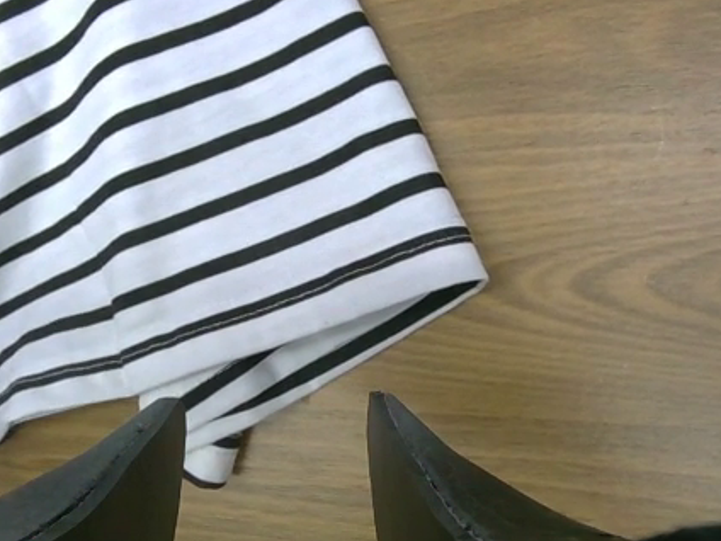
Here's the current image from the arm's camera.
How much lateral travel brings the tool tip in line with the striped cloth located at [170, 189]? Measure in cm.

left: 3.6 cm

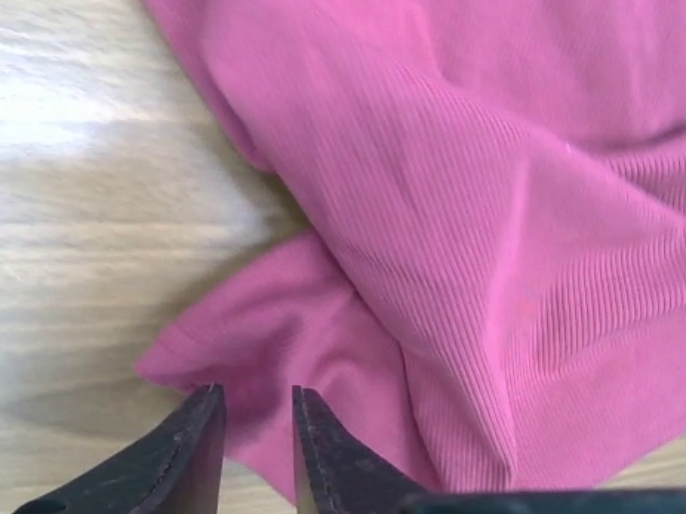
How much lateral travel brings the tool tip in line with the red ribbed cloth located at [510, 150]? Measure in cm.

right: 6.1 cm

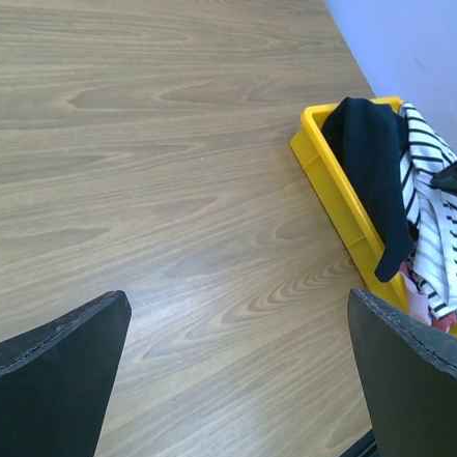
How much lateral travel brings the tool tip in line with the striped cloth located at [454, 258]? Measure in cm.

right: 25.1 cm

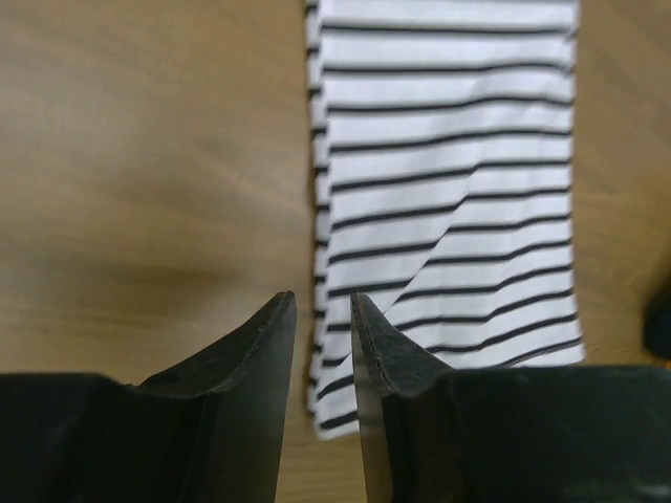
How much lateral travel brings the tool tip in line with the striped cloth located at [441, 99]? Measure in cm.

right: 6.3 cm

